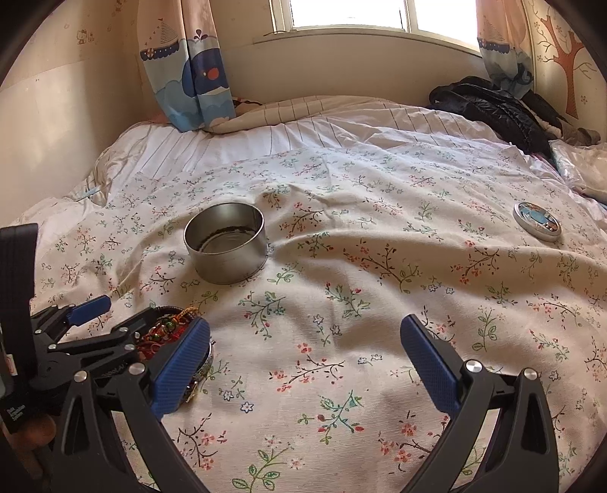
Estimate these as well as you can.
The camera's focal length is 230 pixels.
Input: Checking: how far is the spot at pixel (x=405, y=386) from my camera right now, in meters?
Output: 0.128 meters.
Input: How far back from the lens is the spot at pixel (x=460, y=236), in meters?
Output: 0.214 meters.
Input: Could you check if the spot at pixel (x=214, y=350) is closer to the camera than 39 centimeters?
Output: Yes.
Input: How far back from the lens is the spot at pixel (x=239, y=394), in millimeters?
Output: 152 millimeters.
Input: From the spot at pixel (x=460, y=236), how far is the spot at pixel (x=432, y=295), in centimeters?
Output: 7.7 centimeters.
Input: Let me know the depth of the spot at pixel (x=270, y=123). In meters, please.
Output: 0.785 meters.
